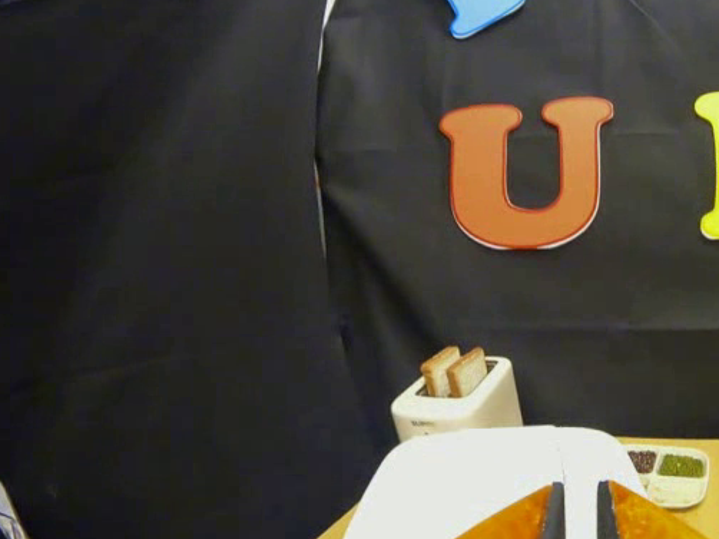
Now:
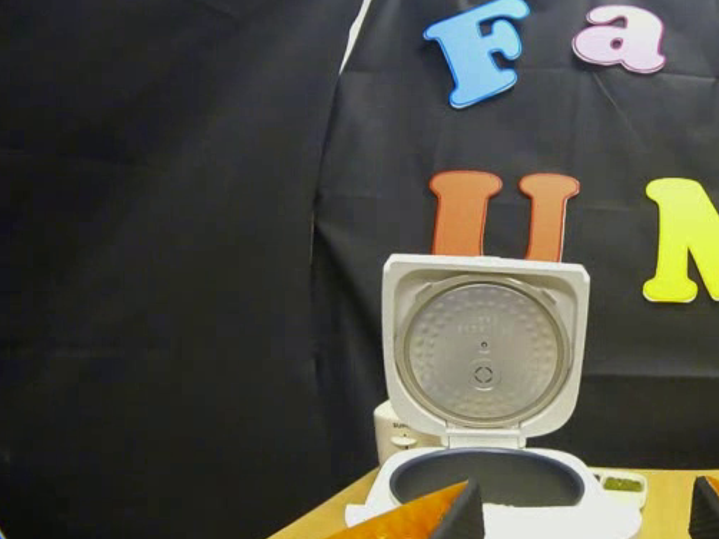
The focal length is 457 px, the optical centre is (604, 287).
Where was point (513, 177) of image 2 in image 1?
[534, 105]
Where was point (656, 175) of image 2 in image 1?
[705, 89]
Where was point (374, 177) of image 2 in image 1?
[378, 127]
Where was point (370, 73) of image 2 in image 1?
[358, 17]
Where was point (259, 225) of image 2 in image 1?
[254, 204]
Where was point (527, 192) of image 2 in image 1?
[553, 121]
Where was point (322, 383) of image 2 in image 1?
[353, 361]
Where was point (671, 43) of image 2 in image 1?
out of view
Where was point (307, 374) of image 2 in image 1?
[335, 353]
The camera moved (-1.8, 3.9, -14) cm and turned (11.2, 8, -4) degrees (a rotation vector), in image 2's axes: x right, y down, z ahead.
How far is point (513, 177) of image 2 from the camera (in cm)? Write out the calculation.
Same point in image 1: (534, 105)
Lens distortion: too large to triangulate
Depth ≈ 93.7 cm
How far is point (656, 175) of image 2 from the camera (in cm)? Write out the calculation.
Same point in image 1: (705, 89)
Lens distortion: too large to triangulate
Depth ≈ 94.1 cm
